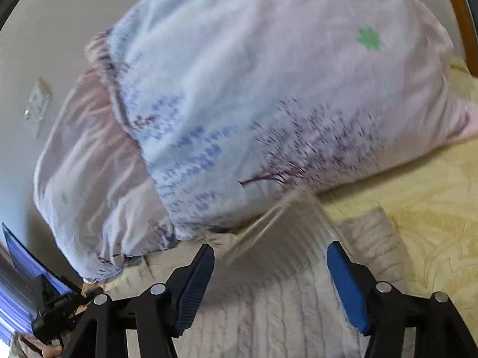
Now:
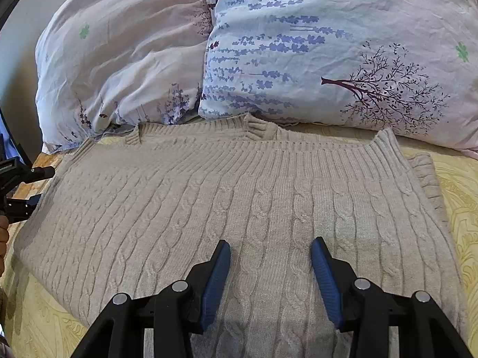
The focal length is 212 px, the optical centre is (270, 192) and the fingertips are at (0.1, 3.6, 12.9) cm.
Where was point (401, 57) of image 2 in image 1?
[297, 112]
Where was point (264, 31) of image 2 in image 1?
[175, 161]
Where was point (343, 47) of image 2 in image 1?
[237, 143]
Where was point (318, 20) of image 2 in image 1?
[203, 129]
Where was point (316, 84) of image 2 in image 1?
[238, 190]
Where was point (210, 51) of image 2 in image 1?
[155, 187]
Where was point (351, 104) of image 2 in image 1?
[279, 189]
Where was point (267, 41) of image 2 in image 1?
[183, 168]
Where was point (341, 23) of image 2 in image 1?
[222, 118]
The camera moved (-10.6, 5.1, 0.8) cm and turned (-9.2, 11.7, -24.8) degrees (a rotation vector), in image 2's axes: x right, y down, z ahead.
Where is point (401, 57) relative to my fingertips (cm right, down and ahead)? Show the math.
In image 1: (297, 112)
Lens distortion: too large to triangulate
Estimated depth ≈ 14.5 cm
Right of the camera ≈ 12.7 cm
Down from the camera ≈ -13.1 cm
From the fingertips = (right, down, depth) − fingertips = (12.7, -13.1, 14.5) − (0.1, 3.6, 12.9) = (12.6, -16.7, 1.6) cm
Would closing now pinch that exact spot? no
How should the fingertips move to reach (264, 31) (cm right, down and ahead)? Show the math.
In image 1: (175, 161)
Lens distortion: large, but it has little effect on this depth
With the camera's turn undone = (175, 161) rotated by (9.2, -11.7, 24.8) degrees = (146, 65)
Shift in x = 146 − 264 = -118 px
Pixels from centre = 146 − 270 = -124 px
Depth = (focal length × move right − pixels from centre × move ahead) ÷ shift = (212 × (-10.6) − (-124) × 0.8) ÷ (-118) = (-2247.2 − (-99.2)) ÷ (-118) = -2148 ÷ (-118) = 18.2 cm
Right of the camera ≈ -0.7 cm
Down from the camera ≈ -17.5 cm
From the fingertips = (right, down, depth) − fingertips = (-0.7, -17.5, 18.2) − (0.1, 3.6, 12.9) = (-0.8, -21.1, 5.3) cm
Would closing now pinch that exact spot? no
